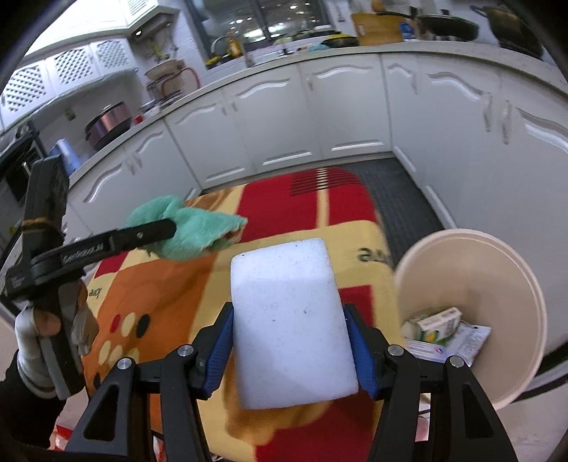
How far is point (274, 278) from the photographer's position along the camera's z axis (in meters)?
0.113

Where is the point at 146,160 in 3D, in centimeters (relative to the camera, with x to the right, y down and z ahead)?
(-78.3, -52.0, 97.3)

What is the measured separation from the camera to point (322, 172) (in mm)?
334

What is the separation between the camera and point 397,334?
6.03 inches

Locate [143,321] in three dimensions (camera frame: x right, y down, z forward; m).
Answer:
(-0.185, 0.090, 0.232)

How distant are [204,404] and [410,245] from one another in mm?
875

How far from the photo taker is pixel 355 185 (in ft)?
0.946

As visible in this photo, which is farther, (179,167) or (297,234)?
(179,167)

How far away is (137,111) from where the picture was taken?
1203 millimetres

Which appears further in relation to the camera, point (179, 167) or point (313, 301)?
point (179, 167)

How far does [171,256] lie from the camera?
18.7 centimetres

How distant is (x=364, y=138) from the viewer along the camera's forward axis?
1.160m

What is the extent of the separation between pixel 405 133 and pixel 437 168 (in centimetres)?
36.1

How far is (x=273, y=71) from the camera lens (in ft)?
2.926

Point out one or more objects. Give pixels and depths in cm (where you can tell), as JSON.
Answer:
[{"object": "flat wrapper", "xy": [461, 341], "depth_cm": 29.2}, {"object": "small carton", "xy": [438, 322], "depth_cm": 33.8}, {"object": "white sponge block", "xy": [290, 320], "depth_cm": 9.9}, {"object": "cream bin", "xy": [496, 281]}]

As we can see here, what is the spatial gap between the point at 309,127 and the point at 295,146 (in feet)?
0.519

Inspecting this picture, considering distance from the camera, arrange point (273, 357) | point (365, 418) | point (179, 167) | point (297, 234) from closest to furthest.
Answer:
point (273, 357) → point (365, 418) → point (297, 234) → point (179, 167)

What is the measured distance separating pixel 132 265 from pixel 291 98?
116.7 centimetres
